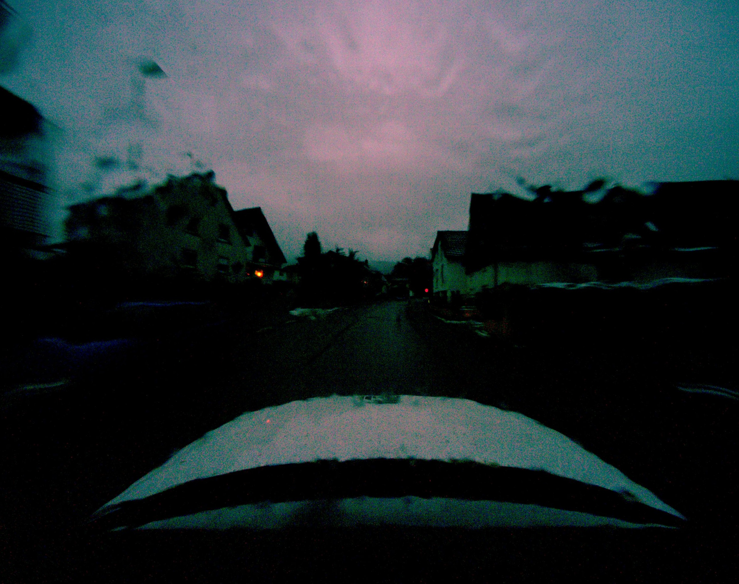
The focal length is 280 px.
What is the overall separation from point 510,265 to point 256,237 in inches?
1295

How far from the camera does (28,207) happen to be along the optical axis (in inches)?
228

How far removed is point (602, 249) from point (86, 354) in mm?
19543

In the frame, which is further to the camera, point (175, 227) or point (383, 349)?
point (175, 227)

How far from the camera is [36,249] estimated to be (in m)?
6.31

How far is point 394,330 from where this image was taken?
36.8ft

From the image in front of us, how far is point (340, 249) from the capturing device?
43.9 metres

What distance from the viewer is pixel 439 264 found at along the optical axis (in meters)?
32.4

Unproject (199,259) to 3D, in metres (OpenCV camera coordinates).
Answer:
(-12.52, -2.36, 20.75)

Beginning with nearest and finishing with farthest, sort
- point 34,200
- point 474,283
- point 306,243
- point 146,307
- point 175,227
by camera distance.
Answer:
point 146,307 < point 34,200 < point 175,227 < point 474,283 < point 306,243

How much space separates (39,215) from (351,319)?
12.6 m

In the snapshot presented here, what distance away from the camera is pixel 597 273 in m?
14.5

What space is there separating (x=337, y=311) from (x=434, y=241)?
15845mm

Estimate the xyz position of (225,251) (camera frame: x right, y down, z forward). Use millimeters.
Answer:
(-11720, -3212, 22787)

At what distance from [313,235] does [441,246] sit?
16.7 m

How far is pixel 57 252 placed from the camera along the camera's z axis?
6739 millimetres

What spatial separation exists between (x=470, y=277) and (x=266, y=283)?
1128 inches

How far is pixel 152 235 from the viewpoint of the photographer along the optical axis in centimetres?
1780

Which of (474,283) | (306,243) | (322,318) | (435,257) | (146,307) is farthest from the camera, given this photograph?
(306,243)

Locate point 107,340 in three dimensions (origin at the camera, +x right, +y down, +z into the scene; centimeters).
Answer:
(-337, 61, 364)

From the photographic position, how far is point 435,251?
34461 mm

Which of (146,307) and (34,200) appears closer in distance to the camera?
(146,307)

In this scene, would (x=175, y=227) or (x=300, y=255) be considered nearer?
(x=175, y=227)
